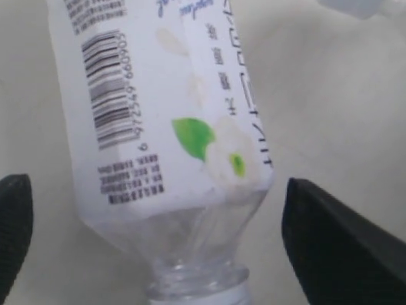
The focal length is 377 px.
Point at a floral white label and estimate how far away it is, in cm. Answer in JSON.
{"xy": [160, 89], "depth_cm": 10.2}
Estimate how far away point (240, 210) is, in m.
0.105
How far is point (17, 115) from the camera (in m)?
0.170
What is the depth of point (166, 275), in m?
0.109
